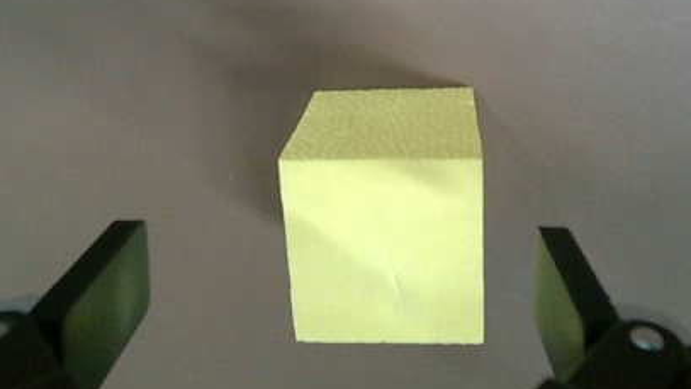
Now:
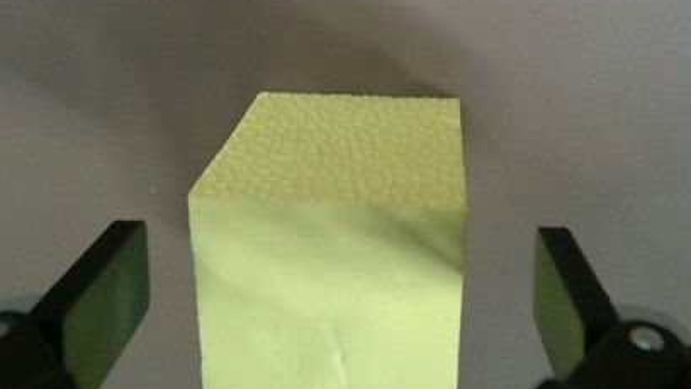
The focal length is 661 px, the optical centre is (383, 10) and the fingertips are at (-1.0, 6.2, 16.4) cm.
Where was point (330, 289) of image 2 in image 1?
[385, 225]
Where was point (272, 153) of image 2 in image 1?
[333, 131]
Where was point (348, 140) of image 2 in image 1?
[390, 119]
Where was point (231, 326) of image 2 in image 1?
[312, 260]
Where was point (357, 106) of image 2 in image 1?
[393, 96]
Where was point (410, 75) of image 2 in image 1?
[433, 75]
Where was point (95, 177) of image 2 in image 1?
[181, 169]
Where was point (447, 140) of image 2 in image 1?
[465, 115]
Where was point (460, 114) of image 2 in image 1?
[474, 98]
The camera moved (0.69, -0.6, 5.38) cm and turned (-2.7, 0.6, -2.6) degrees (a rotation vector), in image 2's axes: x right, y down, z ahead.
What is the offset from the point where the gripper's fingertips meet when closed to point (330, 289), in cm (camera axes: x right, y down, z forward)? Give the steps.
Match in image 1: (385, 225)
Lens distortion: small
With the camera's turn undone = (385, 225) rotated by (2.7, -0.6, 2.6) degrees = (369, 191)
Parallax in y = 191 − 289 = -98 px
Pixels from centre = 191 − 10 = 181 px
Depth = (focal length × move down − pixels from centre × move ahead) / parallax = (661 × (-0.6) − 181 × 5.38) / (-98) = (-396.6 − 973.78) / (-98) = -1370.38 / (-98) = 14.0 cm
Right of the camera = (x − centre x) × depth / focal length = (330 − 383) × 14.0 / 661 = -1.1 cm
Down from the camera = (y − centre y) × depth / focal length = (289 − 10) × 14.0 / 661 = 5.9 cm
From the fingertips = (right, down, depth) − fingertips = (-1.1, 5.9, 14.0) − (-1.0, 6.2, 16.4) = (-0.1, -0.3, -2.4) cm
Between the fingers? yes
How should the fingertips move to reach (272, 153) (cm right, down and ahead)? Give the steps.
Match in image 1: (333, 131)
Lens distortion: small
With the camera's turn undone = (333, 131) rotated by (2.7, -0.6, 2.6) degrees = (322, 97)
Parallax in y = 97 − 153 = -56 px
Pixels from centre = 97 − 10 = 87 px
Depth = (focal length × move down − pixels from centre × move ahead) / parallax = (661 × (-0.6) − 87 × 5.38) / (-56) = (-396.6 − 468.06) / (-56) = -864.66 / (-56) = 15.4 cm
Right of the camera = (x − centre x) × depth / focal length = (272 − 383) × 15.4 / 661 = -2.6 cm
Down from the camera = (y − centre y) × depth / focal length = (153 − 10) × 15.4 / 661 = 3.3 cm
From the fingertips = (right, down, depth) − fingertips = (-2.6, 3.3, 15.4) − (-1.0, 6.2, 16.4) = (-1.6, -2.9, -1.0) cm
Between the fingers? no
